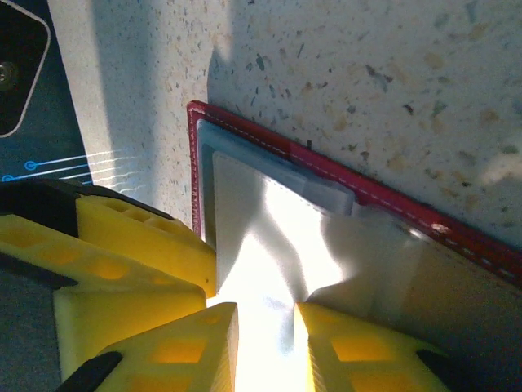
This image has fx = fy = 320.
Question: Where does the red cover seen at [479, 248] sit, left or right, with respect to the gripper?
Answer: Right.

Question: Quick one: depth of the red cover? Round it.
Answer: 2 inches.

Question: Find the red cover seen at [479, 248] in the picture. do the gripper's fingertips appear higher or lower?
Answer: Lower.

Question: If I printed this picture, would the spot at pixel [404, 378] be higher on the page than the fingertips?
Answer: No.

